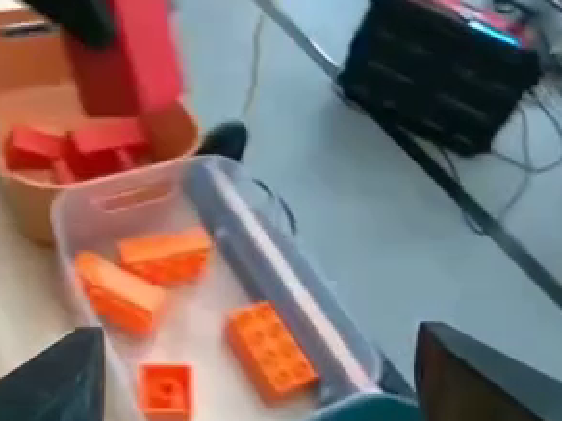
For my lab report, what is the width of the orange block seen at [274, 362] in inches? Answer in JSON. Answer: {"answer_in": 1.5}
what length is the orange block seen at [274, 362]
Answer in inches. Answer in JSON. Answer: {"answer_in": 2.6}
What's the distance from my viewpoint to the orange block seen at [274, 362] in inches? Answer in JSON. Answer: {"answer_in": 16.2}
